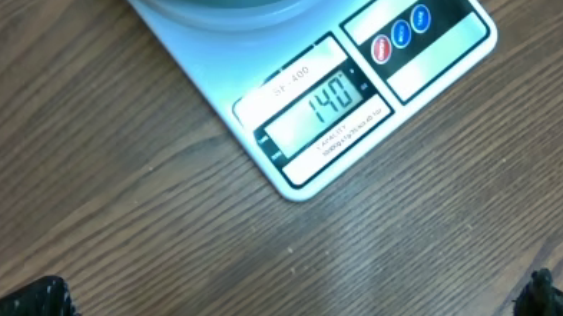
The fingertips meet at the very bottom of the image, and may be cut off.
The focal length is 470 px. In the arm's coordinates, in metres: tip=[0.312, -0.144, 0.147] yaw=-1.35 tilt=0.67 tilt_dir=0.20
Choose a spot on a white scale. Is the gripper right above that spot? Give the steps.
White scale: at (317, 67)
Spot straight below the gripper: (294, 266)
Offset right in the picture ≈ 0.011 m
Offset up in the picture ≈ 0.102 m
Picture right, in the arm's axes = (cos(yaw), sin(yaw)) = (cos(-1.35), sin(-1.35)) = (0.219, -0.976)
Picture up, in the arm's axes = (-sin(yaw), cos(yaw)) = (0.976, 0.219)
Move = offset right × picture right + offset up × picture up = 0.011 × (0.219, -0.976) + 0.102 × (0.976, 0.219) = (0.102, 0.012) m
Target = tip + move = (0.312, -0.144) + (0.102, 0.012) = (0.414, -0.132) m
Distance to move = √(0.102² + 0.012²) = 0.103 m
Lined up (within 0.02 m)? 0.103 ≥ 0.02, so no
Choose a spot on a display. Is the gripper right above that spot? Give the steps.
Display: at (317, 110)
Spot straight below the gripper: (294, 266)
Offset right in the picture ≈ 0.011 m
Offset up in the picture ≈ 0.080 m
Picture right, in the arm's axes = (cos(yaw), sin(yaw)) = (cos(-1.35), sin(-1.35)) = (0.219, -0.976)
Picture up, in the arm's axes = (-sin(yaw), cos(yaw)) = (0.976, 0.219)
Move = offset right × picture right + offset up × picture up = 0.011 × (0.219, -0.976) + 0.080 × (0.976, 0.219) = (0.080, 0.007) m
Target = tip + move = (0.312, -0.144) + (0.080, 0.007) = (0.392, -0.137) m
Distance to move = √(0.080² + 0.007²) = 0.080 m
Lined up (within 0.02 m)? 0.080 ≥ 0.02, so no
